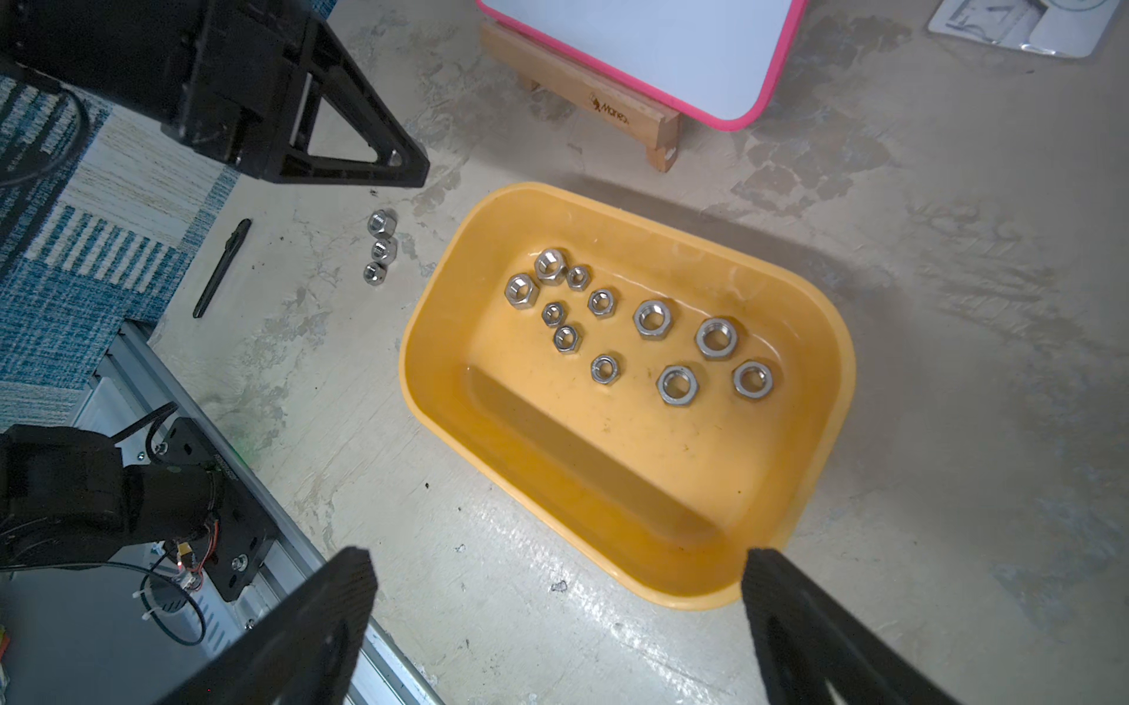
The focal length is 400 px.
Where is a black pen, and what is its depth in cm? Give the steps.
Pixel: (237, 238)
Edges: (193, 317), (247, 219)
Apparent size = √((247 − 193)² + (317 − 219)²) = 112 px
True size ≈ 13.0 cm
Depth = focal length × true size / apparent size = 400 × 13.0 / 112 = 46.4 cm
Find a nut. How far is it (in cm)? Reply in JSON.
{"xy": [523, 292], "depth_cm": 32.2}
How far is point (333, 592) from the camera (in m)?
0.081
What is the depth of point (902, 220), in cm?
24.2
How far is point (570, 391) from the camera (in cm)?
29.1
